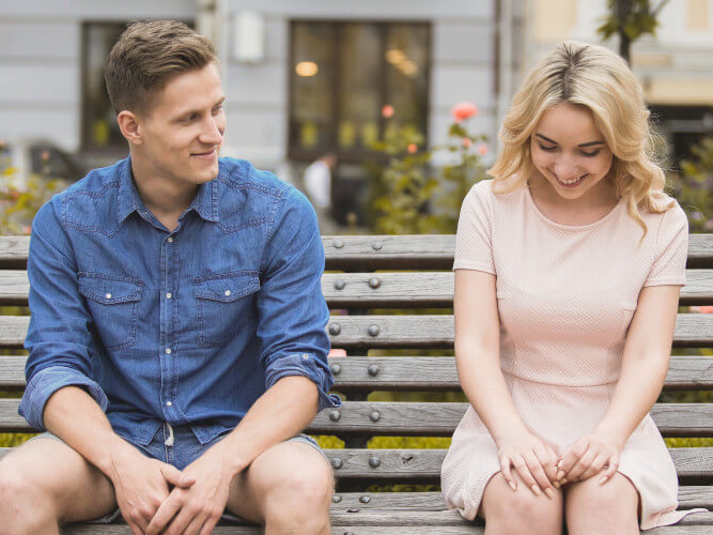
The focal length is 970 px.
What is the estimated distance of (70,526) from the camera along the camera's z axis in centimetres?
242

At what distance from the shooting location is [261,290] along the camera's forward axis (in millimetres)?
2719

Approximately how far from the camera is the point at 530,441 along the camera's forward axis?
8.19 ft

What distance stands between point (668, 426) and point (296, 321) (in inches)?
50.8

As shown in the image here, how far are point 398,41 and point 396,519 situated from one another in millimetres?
13775

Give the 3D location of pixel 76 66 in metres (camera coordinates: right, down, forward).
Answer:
(-4.45, -3.18, 15.42)

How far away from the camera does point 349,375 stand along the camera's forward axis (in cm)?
316

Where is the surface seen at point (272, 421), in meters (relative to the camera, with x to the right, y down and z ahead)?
(-0.22, 0.39, 2.48)

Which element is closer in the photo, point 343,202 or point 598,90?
point 598,90

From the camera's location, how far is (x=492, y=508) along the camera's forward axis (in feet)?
7.95

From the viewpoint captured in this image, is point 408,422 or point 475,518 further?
point 408,422

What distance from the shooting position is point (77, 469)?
237cm

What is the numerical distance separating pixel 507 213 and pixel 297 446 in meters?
0.92

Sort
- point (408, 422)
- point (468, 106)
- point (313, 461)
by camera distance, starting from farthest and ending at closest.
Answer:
point (468, 106) > point (408, 422) > point (313, 461)

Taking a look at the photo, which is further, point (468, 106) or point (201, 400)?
point (468, 106)

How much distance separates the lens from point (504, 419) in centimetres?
255

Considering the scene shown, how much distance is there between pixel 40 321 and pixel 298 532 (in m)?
0.95

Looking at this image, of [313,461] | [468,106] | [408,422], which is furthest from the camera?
[468,106]

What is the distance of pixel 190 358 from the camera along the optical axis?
270cm

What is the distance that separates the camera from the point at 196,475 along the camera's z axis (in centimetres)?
234

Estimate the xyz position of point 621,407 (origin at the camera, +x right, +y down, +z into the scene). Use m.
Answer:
(0.70, 0.37, 2.56)

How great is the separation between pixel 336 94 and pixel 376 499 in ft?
43.8

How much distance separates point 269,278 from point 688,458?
1.43 meters
